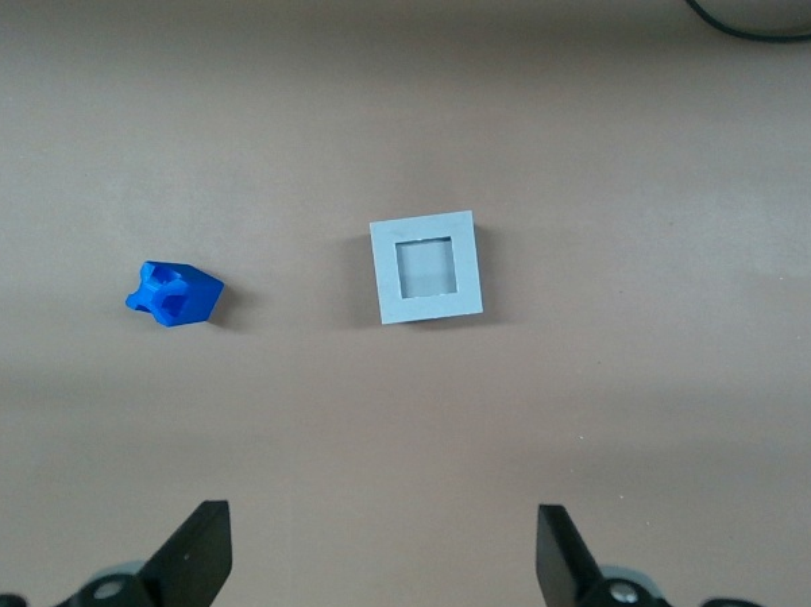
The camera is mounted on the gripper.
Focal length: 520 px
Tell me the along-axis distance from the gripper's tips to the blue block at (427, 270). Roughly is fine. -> 33 centimetres
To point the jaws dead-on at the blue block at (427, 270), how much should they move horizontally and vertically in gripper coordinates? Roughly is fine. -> 1 centimetre right, 6 centimetres up
